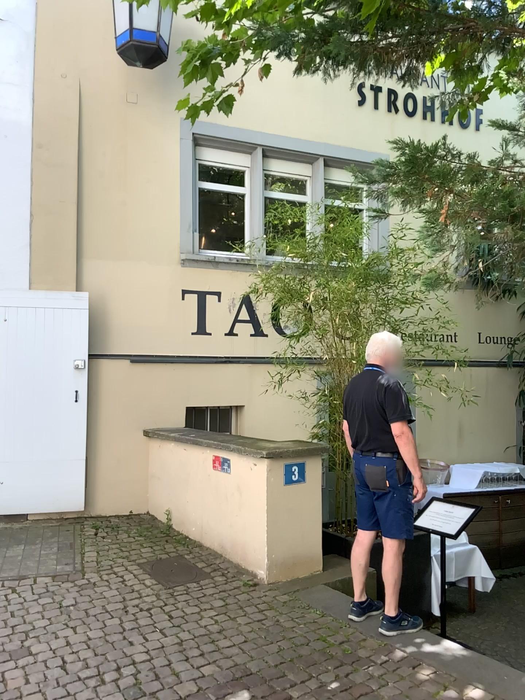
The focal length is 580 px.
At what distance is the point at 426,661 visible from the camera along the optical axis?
2980 mm

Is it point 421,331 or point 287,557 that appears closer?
point 287,557

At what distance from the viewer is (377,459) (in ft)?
11.2

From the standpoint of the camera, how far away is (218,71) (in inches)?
173

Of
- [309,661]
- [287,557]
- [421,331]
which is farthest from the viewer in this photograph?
[421,331]

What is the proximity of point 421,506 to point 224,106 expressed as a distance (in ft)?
10.5

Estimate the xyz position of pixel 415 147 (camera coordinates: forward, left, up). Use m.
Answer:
(2.20, -0.57, 0.75)

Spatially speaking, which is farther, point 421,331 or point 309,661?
point 421,331

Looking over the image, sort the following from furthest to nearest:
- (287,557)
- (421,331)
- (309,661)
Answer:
(421,331) > (287,557) > (309,661)

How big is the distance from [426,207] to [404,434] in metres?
1.45

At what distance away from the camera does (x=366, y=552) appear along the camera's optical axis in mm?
3592

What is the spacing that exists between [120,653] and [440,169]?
287cm

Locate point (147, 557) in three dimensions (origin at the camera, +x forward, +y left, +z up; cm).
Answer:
(458, 91, -165)

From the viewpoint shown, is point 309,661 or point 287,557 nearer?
point 309,661

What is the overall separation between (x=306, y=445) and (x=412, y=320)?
1.42 meters

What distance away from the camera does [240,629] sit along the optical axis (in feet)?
11.2

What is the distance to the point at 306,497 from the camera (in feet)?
14.5

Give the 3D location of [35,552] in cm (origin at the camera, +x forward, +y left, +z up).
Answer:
(464, 181, -162)

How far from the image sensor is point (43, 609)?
12.0 feet

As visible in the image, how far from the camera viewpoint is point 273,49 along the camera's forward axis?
13.1 feet

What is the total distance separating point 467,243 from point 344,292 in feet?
7.82

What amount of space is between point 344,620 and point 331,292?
2.53 metres

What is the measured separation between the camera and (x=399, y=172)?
2.31 meters
